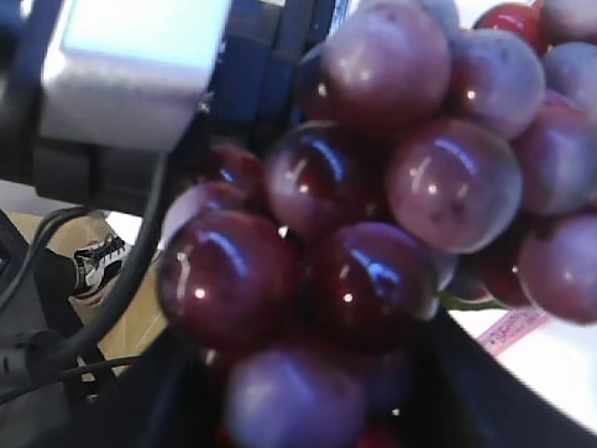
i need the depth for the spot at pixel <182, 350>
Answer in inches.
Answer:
3.7 inches
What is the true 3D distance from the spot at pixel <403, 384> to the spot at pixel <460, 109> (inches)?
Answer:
1.7 inches
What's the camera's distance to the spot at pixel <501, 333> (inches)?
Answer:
14.1 inches
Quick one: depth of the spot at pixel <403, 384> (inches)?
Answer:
3.8 inches
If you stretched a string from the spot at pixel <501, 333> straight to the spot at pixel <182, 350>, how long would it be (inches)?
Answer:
11.8 inches
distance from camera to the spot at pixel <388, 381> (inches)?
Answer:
3.6 inches
